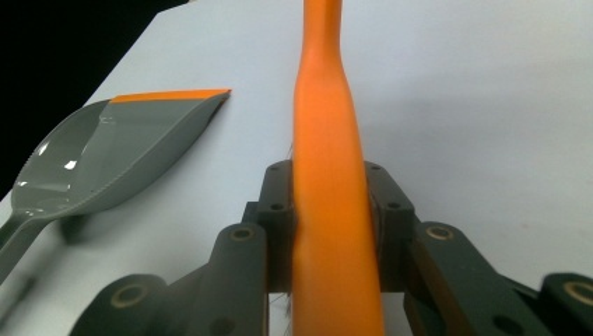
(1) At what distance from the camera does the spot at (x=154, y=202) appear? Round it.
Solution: About 22 cm
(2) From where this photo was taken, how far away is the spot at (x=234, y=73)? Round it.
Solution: About 27 cm
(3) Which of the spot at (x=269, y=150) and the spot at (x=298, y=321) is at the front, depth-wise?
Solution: The spot at (x=298, y=321)
